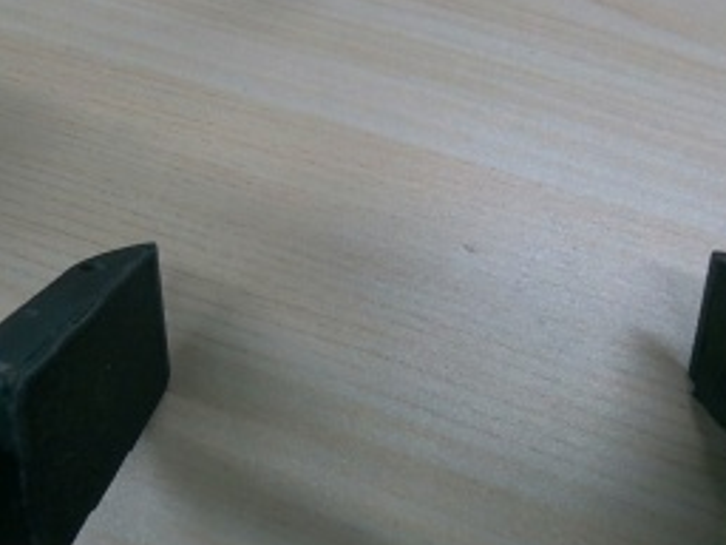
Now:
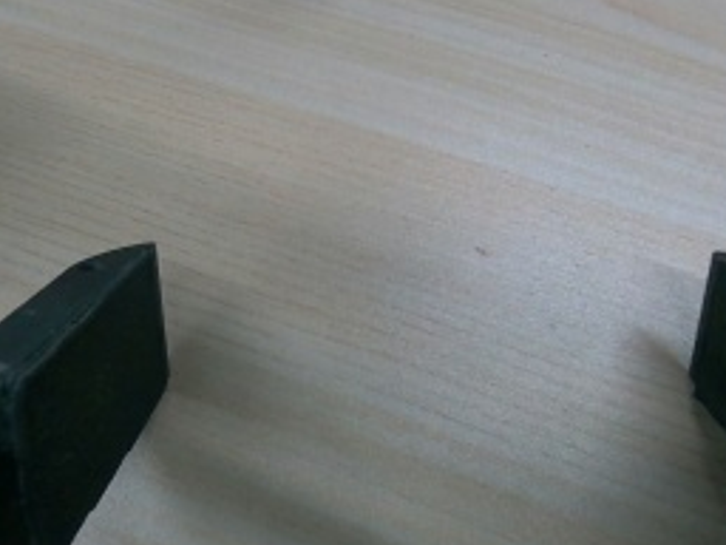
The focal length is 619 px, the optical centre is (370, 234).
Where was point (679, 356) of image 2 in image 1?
[667, 350]
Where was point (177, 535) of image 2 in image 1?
[168, 535]
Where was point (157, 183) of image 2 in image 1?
[145, 184]
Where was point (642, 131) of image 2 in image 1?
[628, 127]
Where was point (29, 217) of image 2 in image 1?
[17, 220]
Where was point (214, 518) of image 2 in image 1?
[205, 518]
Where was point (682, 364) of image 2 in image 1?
[672, 359]
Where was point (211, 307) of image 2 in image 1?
[200, 308]
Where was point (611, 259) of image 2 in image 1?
[598, 254]
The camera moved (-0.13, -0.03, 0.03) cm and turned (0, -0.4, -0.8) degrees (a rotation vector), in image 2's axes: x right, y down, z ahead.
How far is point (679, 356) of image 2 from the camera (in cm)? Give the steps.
Same point in image 1: (667, 350)
Lens distortion: small
Corrected for the turn = (667, 350) rotated by (0, 0.4, 0.8) degrees = (671, 355)
Shift in x = 671 - 679 = -8 px, too small to triangulate
Estimated depth ≈ 10.2 cm
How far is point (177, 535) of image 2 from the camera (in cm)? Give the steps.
Same point in image 1: (168, 535)
Lens distortion: small
Corrected for the turn = (168, 535) rotated by (0, 0.4, 0.8) degrees = (169, 532)
Shift in x = 169 - 177 = -8 px, too small to triangulate
Estimated depth ≈ 9.0 cm
